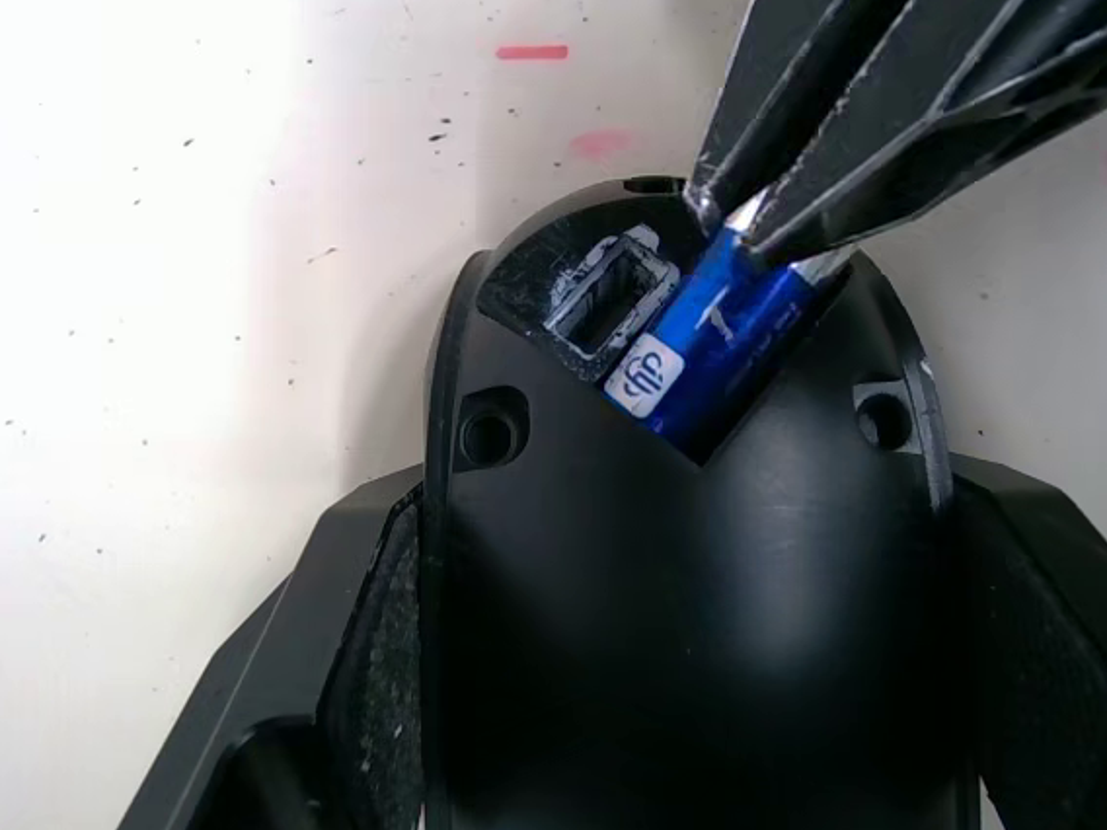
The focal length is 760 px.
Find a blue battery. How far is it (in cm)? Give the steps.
Position in the image: (714, 339)
Edge pixels: (682, 288), (774, 359)
Size in pixels = sqrt((774 - 682)**2 + (359 - 288)**2) = 116 px
Actual size ~ 1.2 cm
Distance = focal length * actual size / size in pixels = 760 * 1.2 / 116 = 7.9 cm
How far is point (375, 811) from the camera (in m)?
0.064
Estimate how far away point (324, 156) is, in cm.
11.5
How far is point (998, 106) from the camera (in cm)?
6.1
